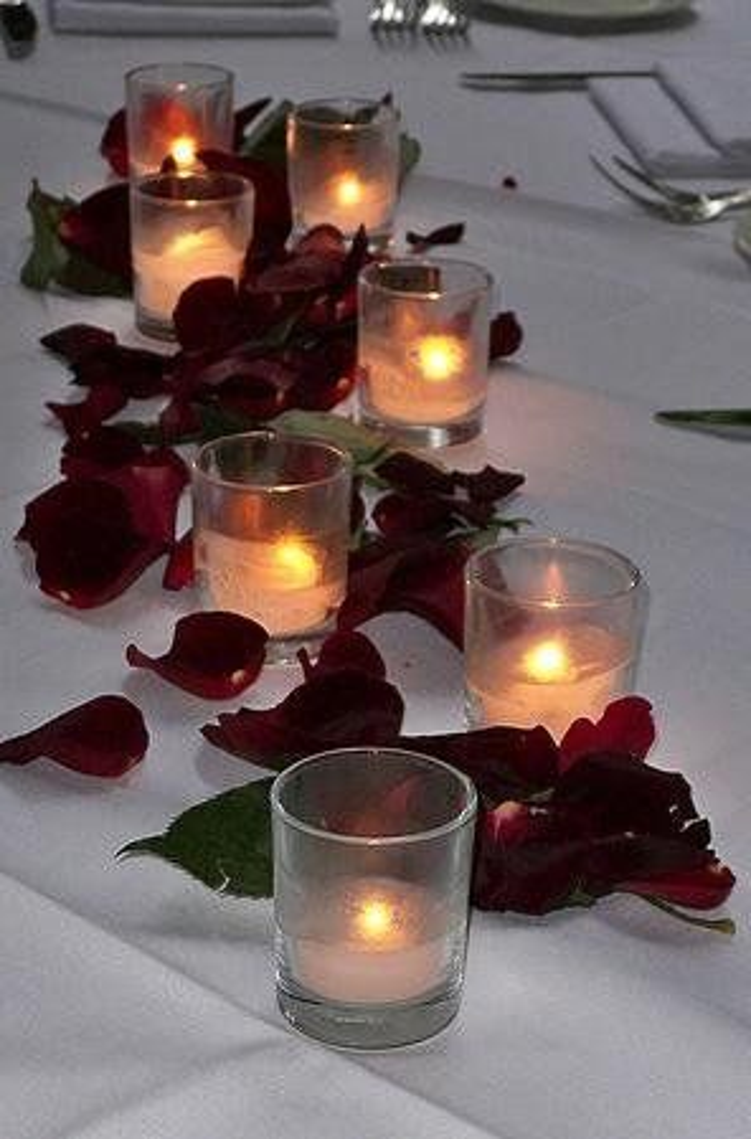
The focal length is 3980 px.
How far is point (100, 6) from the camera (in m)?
2.009
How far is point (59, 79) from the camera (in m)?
1.919
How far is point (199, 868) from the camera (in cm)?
105.9
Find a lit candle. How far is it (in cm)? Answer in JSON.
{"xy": [549, 678], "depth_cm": 115.9}
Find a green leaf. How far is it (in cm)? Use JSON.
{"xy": [222, 843], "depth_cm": 106.6}
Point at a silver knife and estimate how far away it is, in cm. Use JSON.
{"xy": [544, 79], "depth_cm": 189.6}
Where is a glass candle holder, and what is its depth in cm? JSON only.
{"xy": [371, 894], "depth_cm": 99.8}
